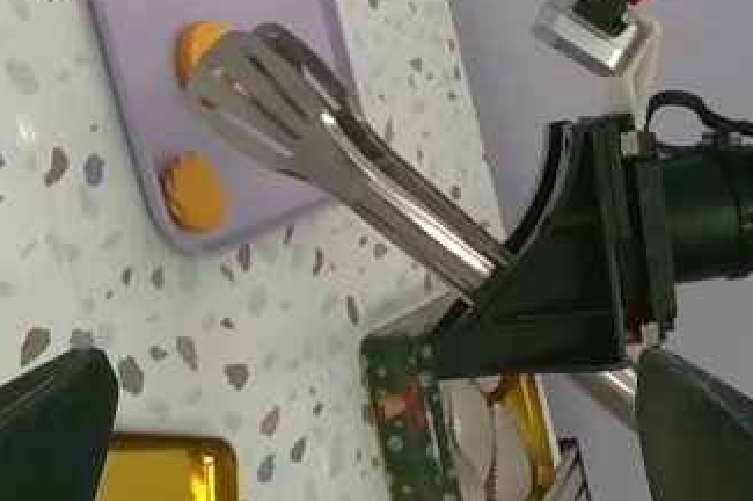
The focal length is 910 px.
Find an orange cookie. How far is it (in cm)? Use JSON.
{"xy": [191, 184], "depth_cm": 46.1}
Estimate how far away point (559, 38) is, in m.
0.371
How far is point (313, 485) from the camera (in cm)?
53.9
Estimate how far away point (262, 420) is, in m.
0.508
